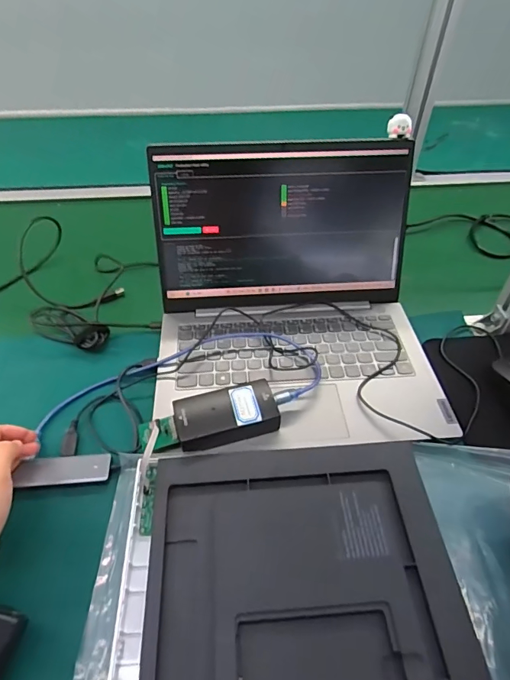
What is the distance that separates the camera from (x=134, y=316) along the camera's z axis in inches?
25.09

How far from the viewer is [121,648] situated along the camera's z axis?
332mm

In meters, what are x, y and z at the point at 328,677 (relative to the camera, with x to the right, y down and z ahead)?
(0.054, 0.246, 0.316)

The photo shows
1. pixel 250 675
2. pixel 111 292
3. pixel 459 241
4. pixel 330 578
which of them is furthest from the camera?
pixel 459 241

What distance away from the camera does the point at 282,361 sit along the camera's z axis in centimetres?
52.7

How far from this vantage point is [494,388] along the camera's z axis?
0.500m

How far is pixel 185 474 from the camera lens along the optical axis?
0.411 metres

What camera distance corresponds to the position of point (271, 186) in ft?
1.767

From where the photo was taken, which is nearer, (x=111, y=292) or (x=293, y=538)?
(x=293, y=538)

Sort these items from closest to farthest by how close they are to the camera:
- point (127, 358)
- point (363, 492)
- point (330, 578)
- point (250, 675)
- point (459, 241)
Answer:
point (250, 675) < point (330, 578) < point (363, 492) < point (127, 358) < point (459, 241)

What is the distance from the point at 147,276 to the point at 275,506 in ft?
1.349

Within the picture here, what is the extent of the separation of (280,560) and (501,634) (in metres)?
0.184

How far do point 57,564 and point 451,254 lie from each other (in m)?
0.732

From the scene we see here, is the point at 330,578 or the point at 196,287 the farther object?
the point at 196,287

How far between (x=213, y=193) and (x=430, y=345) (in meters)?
0.337

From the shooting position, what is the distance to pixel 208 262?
568 millimetres

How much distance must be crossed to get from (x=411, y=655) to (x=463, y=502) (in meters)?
0.158

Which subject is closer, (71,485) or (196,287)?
(71,485)

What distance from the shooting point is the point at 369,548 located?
366 millimetres

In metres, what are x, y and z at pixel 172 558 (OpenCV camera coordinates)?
(-0.071, 0.188, 0.373)

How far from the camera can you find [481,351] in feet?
1.791

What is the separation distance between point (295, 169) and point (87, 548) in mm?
467

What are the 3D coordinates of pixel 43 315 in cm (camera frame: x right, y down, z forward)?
(-28.3, -3.3, 58.0)
